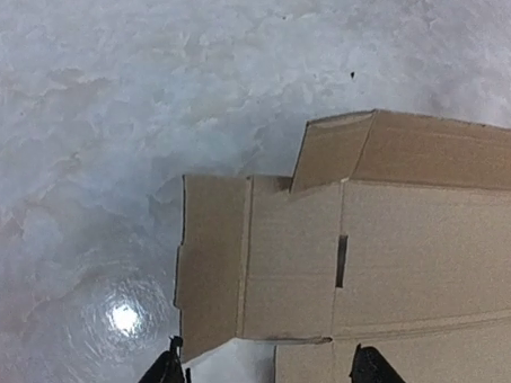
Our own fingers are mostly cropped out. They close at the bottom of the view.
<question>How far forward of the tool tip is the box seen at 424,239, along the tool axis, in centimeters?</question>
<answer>11.8</answer>
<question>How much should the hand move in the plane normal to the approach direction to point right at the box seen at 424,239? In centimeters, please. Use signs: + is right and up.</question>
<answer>[9.5, -4.8]</answer>
